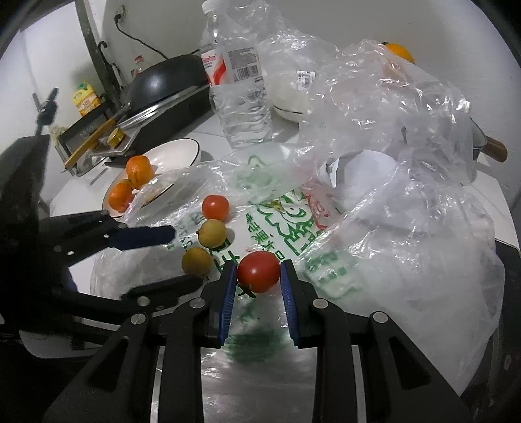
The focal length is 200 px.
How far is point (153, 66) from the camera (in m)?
0.37
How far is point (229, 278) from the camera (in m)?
0.10
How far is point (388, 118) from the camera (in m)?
0.11
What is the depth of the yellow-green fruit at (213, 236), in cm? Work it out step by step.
True size: about 2.4 cm
Opposite edges: (201, 225), (222, 243)
Size in the image = sqrt((222 - 201)^2 + (243 - 225)^2) = 28 px
Distance = focal length * true size / size in the image = 200 * 2.4 / 28 = 17.1 cm
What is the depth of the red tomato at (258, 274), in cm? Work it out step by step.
True size: about 2.6 cm
Opposite edges: (258, 251), (258, 293)
Size in the image = 293 - 251 = 42 px
Distance = focal length * true size / size in the image = 200 * 2.6 / 42 = 12.4 cm
